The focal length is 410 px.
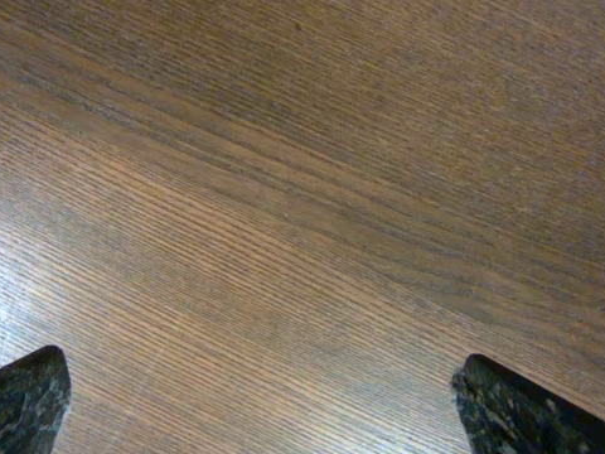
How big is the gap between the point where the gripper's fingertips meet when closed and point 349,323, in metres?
0.083

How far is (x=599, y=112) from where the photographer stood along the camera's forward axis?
0.175 metres

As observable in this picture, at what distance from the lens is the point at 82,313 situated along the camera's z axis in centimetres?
16.7

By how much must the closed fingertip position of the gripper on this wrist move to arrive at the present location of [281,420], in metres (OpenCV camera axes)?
(-0.001, 0.048, 0.078)

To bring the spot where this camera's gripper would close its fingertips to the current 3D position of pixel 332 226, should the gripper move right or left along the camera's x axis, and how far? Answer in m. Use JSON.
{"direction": "right", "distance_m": 0.020}

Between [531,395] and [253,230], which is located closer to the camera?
[531,395]

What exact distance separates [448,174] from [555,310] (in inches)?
2.84

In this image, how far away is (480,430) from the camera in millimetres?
91

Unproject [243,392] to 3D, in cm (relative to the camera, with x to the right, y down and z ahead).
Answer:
(-2.5, 7.0, 17.1)

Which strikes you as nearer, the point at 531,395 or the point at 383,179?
the point at 531,395

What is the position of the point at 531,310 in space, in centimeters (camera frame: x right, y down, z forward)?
(9.4, 3.5, 17.6)

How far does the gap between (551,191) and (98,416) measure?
212mm

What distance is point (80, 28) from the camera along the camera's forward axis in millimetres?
163

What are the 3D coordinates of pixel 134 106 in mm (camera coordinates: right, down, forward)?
(-70, -50, 165)

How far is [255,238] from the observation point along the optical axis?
0.169m

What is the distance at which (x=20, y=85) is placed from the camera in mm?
162

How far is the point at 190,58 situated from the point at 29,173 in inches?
3.28

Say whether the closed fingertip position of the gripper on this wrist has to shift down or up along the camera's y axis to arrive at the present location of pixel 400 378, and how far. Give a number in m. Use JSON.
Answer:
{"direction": "down", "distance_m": 0.030}

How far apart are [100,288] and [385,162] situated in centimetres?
13.0

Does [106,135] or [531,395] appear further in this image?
[106,135]

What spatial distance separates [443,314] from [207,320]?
0.098 m

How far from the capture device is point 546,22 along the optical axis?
173 millimetres

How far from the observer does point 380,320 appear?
0.173 meters

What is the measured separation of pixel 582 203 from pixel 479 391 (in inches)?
4.81

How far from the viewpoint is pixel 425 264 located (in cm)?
17.3
